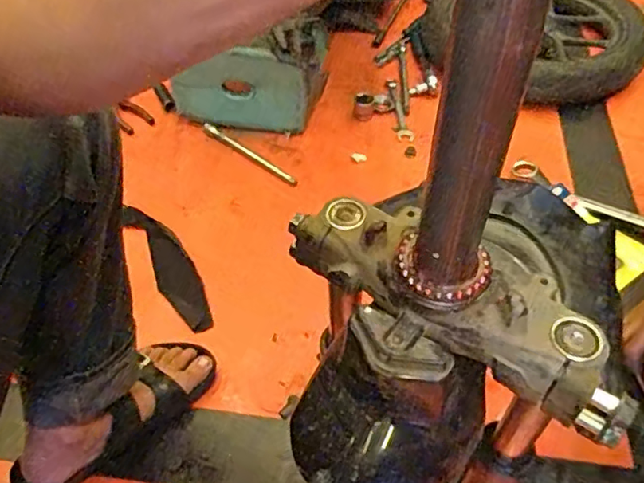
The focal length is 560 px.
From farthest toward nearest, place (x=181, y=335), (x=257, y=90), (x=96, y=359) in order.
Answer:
(x=257, y=90) > (x=181, y=335) > (x=96, y=359)

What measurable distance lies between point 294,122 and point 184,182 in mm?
258

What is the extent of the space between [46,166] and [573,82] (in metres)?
1.09

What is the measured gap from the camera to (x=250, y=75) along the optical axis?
3.511ft

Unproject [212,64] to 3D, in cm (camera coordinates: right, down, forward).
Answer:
(-21.2, -34.1, 108.8)

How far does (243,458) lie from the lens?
0.72 metres

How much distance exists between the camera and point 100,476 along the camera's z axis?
70.3 cm

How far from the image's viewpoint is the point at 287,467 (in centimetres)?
71.4

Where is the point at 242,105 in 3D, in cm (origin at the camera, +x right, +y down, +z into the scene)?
(-16.0, -27.4, 113.7)

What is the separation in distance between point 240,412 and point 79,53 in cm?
59.1

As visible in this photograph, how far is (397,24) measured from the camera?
1413 millimetres

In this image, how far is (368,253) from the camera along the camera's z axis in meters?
0.33

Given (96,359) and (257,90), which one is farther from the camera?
(257,90)

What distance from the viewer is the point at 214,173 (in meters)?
1.10

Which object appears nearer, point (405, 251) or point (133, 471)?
point (405, 251)

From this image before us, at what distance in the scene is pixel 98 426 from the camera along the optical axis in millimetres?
660

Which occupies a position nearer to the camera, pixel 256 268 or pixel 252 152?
pixel 256 268

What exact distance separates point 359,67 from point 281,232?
566mm

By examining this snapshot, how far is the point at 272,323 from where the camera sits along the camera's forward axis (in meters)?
0.86

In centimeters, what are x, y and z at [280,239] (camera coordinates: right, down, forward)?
(-7.2, -0.3, 98.7)

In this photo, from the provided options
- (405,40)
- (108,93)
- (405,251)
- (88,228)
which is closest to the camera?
(108,93)

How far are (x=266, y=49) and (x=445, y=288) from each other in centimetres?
82.6

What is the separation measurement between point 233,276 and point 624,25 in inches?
41.46
